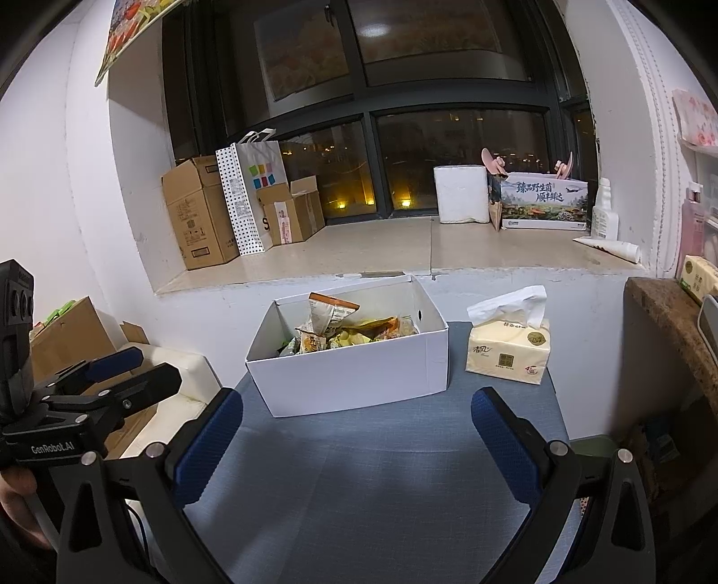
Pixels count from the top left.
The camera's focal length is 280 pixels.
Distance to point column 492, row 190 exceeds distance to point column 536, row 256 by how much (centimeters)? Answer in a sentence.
Point column 492, row 190 is farther from the camera than point column 536, row 256 by 19.9 centimeters.
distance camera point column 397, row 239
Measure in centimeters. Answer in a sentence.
The distance between the lens and point column 397, row 239 is 73.5 centimeters.
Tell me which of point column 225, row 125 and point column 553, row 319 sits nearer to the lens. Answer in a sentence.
Of point column 225, row 125 and point column 553, row 319, the camera is closer to point column 553, row 319.
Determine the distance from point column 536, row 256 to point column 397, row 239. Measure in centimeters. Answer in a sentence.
The vector from point column 536, row 256 to point column 397, row 239 has a length of 37.4 centimeters.
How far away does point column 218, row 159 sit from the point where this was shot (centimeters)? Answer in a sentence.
The distance between the lens and point column 218, row 159 is 75.1 centimeters.
